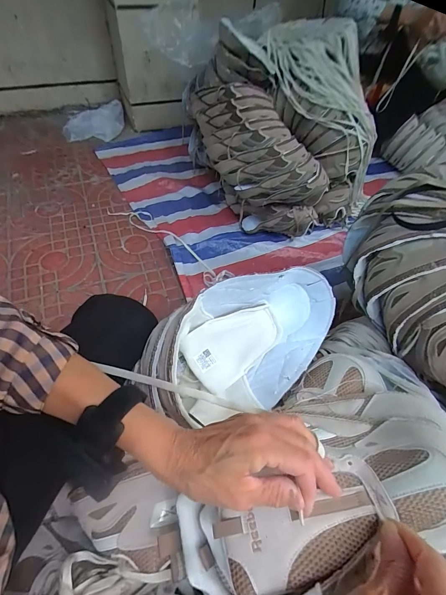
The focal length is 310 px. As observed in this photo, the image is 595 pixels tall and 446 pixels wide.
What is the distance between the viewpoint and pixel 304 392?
1.270 ft

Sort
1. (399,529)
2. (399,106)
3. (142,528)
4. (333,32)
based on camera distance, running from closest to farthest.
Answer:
(399,529) → (142,528) → (333,32) → (399,106)

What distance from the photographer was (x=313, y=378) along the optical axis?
0.402 m

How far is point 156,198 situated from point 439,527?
3.647 feet

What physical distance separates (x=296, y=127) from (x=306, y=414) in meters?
0.828

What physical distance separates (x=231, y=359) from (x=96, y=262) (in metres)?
0.688

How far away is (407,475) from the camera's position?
10.10 inches

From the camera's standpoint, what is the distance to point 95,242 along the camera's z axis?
99.4 cm

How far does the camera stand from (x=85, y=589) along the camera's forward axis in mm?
282

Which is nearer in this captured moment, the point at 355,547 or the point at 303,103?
the point at 355,547

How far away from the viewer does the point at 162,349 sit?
35.9cm

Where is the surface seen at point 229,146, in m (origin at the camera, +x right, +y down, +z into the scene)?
(0.018, -0.409, 0.839)

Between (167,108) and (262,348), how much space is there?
1132mm

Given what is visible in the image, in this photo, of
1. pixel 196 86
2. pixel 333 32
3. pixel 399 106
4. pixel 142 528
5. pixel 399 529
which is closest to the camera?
pixel 399 529

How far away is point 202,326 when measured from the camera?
1.395 ft

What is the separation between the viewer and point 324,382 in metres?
0.389

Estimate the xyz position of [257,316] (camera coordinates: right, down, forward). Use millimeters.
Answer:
(49, 27, 437)

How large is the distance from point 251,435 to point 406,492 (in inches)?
5.40

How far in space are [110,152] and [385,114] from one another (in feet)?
3.461

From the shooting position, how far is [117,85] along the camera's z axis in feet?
3.983

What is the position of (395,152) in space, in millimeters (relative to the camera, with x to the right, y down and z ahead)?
(664, -556, 1188)

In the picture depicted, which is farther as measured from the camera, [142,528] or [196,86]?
[196,86]

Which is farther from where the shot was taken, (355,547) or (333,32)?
(333,32)
